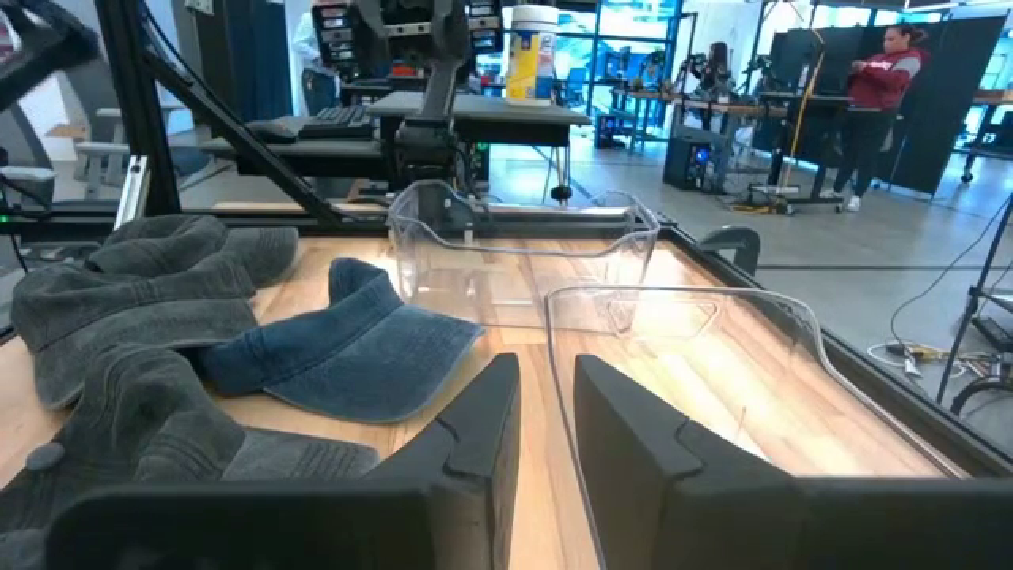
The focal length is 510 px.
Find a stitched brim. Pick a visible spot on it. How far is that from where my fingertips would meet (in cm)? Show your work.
Where the fingertips would meet: pixel (553, 374), depth ≈ 10.9 cm
Stitched brim: pixel (382, 379), depth ≈ 37.8 cm
Forward = object depth - fingertip depth = 37.8 - 10.9 = 26.9 cm
Right of the fingertips ≈ -10.0 cm
Down from the fingertips ≈ 5.0 cm
Total distance = sqrt(forward^2 + right^2 + down^2) = sqrt(26.9^2 + (-10.0)^2 + 5.0^2) = 29.1 cm
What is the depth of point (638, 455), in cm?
6.9
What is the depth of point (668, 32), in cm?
504.0
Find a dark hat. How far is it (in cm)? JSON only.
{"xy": [155, 246], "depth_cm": 50.9}
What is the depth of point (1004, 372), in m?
2.152
